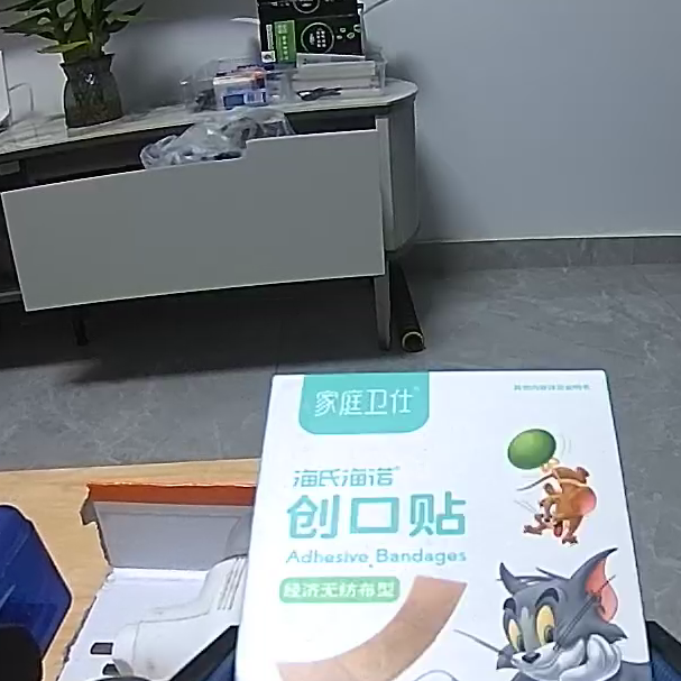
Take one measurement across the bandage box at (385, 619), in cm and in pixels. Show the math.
Physical size ≈ 6.2 cm
Opposite edges: (240, 619), (644, 619)
Size in pixels = 644 - 240 = 404 px
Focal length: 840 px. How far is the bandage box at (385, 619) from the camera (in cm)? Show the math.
Depth = focal length * physical size / size in pixels = 840 * 6.2 / 404 = 12.9 cm
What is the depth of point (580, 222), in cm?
177.4
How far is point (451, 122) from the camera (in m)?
1.639
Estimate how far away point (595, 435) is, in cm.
14.5
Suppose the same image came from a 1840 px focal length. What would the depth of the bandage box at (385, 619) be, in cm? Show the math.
Depth = focal length * physical size / size in pixels = 1840 * 6.2 / 404 = 28.2 cm
